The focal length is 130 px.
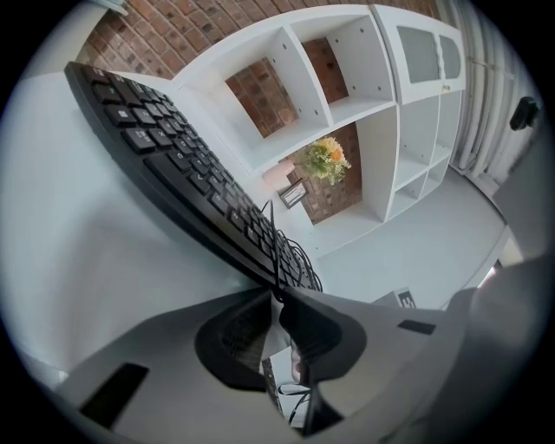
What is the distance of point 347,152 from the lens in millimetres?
640

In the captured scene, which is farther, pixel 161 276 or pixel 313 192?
pixel 313 192

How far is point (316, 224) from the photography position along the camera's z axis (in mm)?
936

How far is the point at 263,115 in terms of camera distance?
455 mm

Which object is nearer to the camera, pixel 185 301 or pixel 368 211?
pixel 185 301

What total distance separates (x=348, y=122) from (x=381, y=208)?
612mm

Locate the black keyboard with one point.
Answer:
[173, 165]

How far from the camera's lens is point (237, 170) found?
26.2cm

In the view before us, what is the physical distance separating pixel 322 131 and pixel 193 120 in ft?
0.911

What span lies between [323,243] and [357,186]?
0.491 meters

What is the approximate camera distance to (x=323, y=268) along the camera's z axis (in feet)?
2.589

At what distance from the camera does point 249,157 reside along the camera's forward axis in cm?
36.0

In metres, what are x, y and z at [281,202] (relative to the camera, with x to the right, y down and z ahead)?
(0.025, -0.083, 0.603)

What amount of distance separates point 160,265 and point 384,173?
744 mm

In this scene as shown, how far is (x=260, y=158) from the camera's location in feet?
1.110

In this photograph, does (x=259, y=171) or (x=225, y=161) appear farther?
(x=259, y=171)

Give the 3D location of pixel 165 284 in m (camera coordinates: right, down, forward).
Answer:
(-0.068, 0.039, 0.061)

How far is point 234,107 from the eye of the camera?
35.0cm
